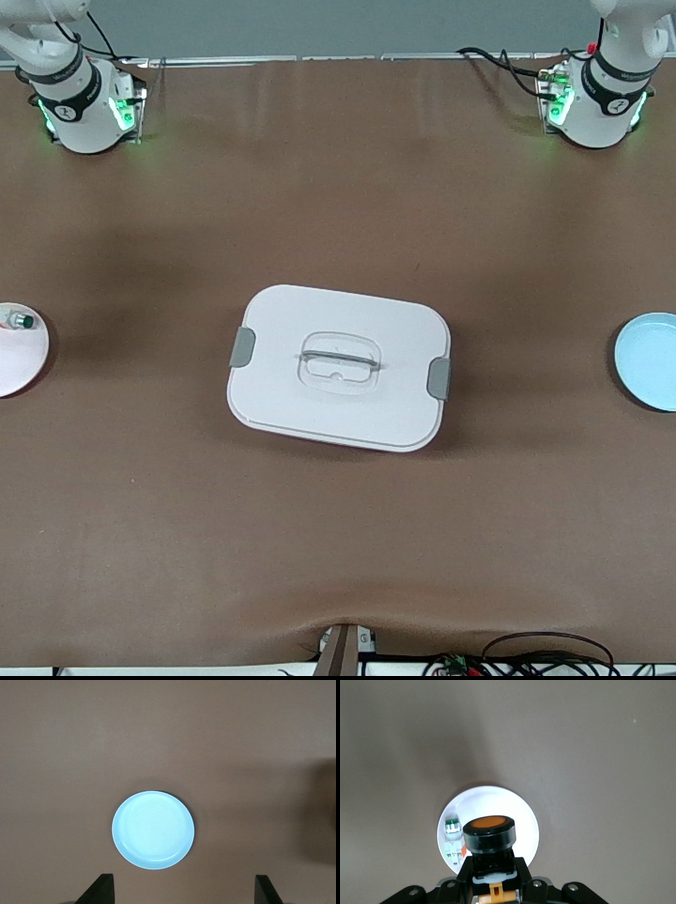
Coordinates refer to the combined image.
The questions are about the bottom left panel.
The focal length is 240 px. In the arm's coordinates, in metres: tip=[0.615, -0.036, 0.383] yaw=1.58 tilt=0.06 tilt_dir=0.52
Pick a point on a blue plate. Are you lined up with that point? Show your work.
Blue plate: at (152, 829)
Going straight down, the gripper lands at: (190, 802)
Gap right in the picture ≈ -0.089 m
Gap up in the picture ≈ -0.061 m
Picture right, in the arm's axes = (cos(yaw), sin(yaw)) = (cos(1.58), sin(1.58)) = (-0.009, 1.000)
Picture up, in the arm's axes = (-sin(yaw), cos(yaw)) = (-1.000, -0.009)
Move = gap right * picture right + gap up * picture up = -0.089 * (-0.009, 1.000) + (-0.061) * (-1.000, -0.009) = (0.062, -0.088) m
Goal = tip + move = (0.615, -0.036) + (0.062, -0.088) = (0.677, -0.124) m
Length of the move = sqrt(0.062^2 + (-0.088)^2) = 0.108 m
Lined up (within 0.02 m)? 0.108 >= 0.02, so no
